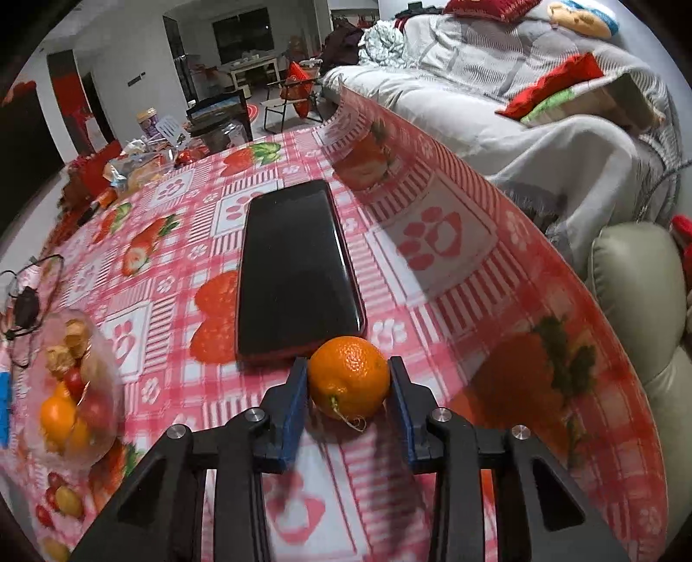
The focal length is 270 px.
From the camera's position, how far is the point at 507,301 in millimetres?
114

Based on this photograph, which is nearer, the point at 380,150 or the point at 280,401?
the point at 280,401

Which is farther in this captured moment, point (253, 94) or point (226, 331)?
point (253, 94)

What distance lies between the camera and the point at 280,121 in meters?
1.888

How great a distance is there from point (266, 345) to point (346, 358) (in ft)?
0.176

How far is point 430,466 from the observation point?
0.064 meters

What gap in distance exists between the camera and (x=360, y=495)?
9.5cm

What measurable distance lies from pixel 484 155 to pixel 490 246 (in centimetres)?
60.7

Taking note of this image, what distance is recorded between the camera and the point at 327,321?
141 millimetres

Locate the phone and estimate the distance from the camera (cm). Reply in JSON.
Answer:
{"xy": [299, 273], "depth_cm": 16.3}

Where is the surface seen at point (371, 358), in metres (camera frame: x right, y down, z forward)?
(0.009, 0.026, 0.106)

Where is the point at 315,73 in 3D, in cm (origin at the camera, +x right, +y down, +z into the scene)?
(-26.4, -175.6, 156.1)

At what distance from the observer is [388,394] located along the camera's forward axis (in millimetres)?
109

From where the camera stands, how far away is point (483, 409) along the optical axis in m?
0.108

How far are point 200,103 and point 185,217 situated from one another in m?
0.624

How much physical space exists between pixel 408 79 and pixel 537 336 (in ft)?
4.565

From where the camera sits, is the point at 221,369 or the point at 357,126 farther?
the point at 357,126

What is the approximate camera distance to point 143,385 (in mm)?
134
